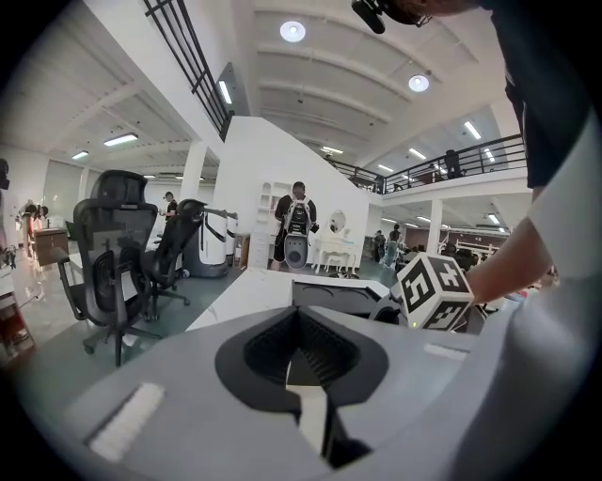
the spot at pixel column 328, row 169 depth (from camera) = 3.44 m
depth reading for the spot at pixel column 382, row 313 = 0.22 m
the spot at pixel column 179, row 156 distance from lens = 2.77 m
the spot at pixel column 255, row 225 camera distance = 3.07 m
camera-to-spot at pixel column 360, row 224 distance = 3.88 m
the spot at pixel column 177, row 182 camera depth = 3.81 m
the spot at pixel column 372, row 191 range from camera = 5.95 m
